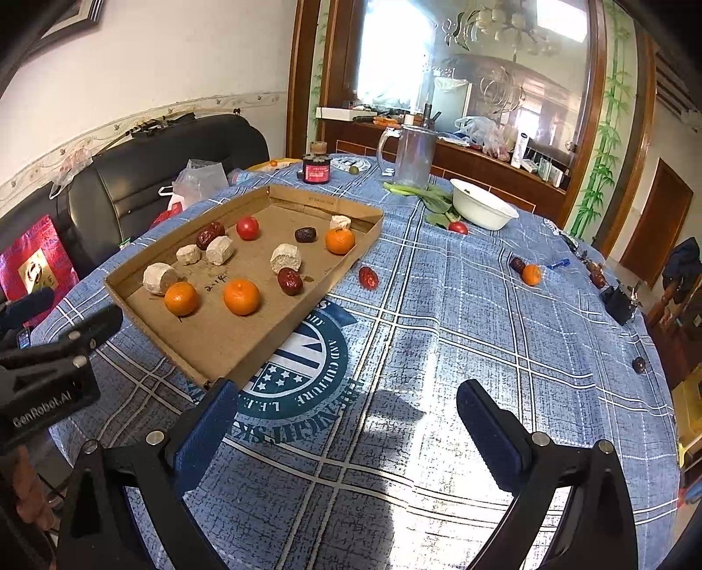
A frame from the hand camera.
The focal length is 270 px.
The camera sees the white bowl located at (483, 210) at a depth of 0.414 m.
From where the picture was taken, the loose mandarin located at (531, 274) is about 0.327 m away.
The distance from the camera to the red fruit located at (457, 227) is 0.387 m.
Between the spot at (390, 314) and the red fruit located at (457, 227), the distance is 0.224 m.
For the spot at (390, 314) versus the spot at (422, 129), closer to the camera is the spot at (390, 314).
